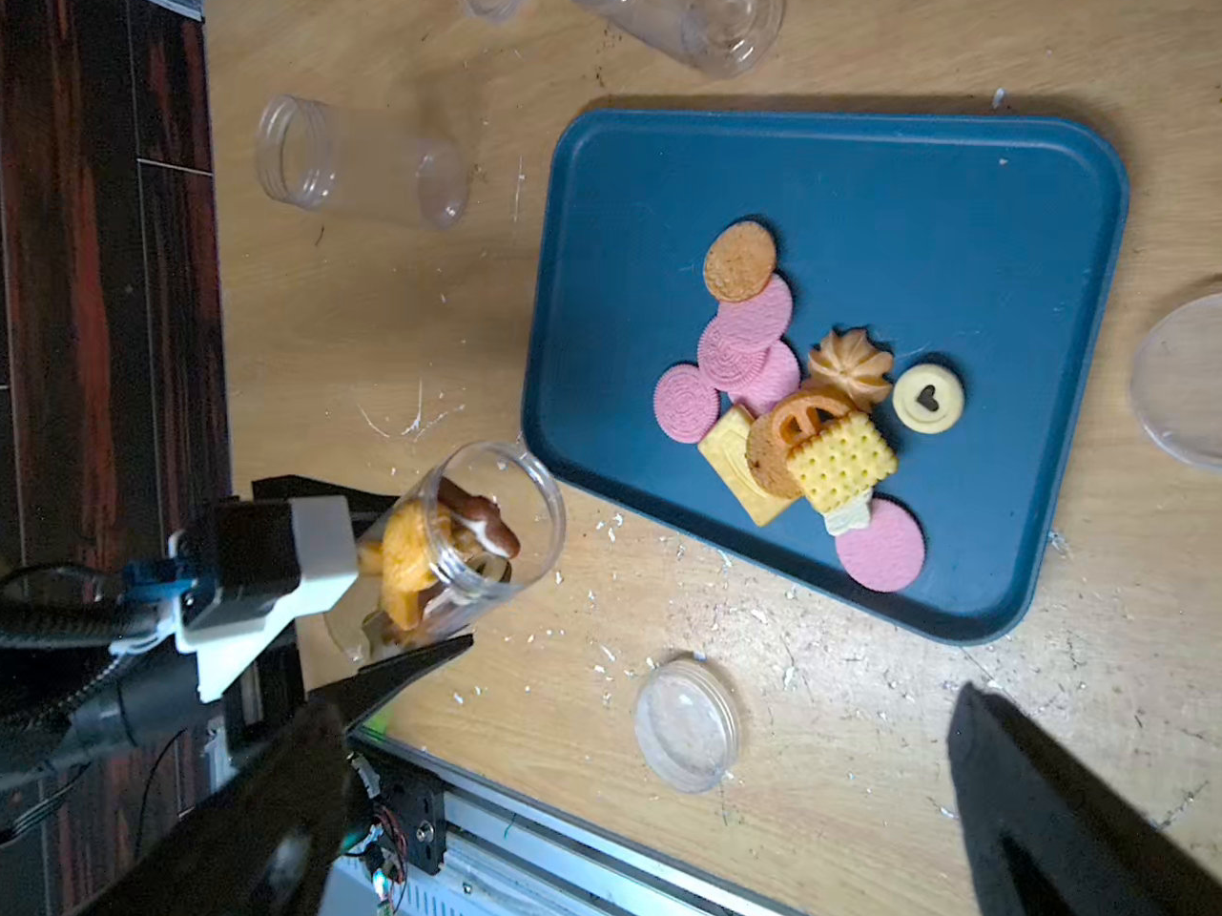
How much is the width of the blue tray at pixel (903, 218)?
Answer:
30.7 centimeters
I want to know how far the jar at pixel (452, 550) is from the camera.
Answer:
26.1 centimeters
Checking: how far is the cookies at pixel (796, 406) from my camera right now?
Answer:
31.6 centimeters
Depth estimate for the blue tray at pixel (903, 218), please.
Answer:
30.5 centimeters
